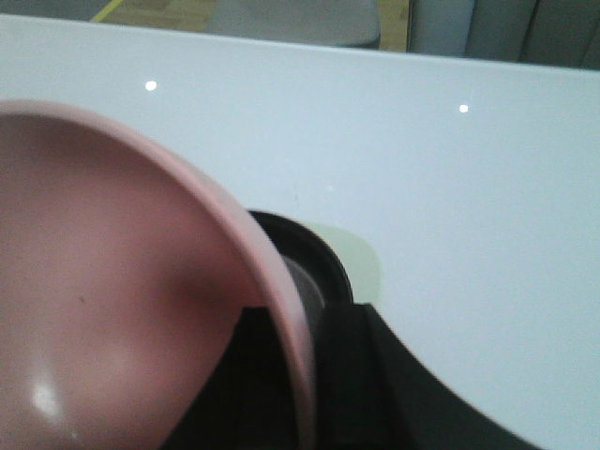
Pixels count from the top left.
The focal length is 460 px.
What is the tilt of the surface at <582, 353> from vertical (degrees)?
Approximately 90 degrees
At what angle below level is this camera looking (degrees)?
Approximately 53 degrees
